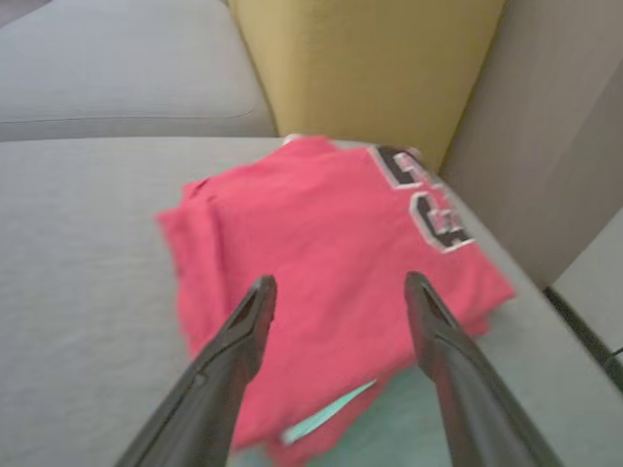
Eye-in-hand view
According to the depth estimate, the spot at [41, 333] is 17 cm from the camera.
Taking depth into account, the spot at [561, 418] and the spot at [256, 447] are 17 cm apart.
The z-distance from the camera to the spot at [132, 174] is 29 cm.
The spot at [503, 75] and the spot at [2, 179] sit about 60 cm from each other.
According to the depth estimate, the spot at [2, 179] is 27 cm from the camera.
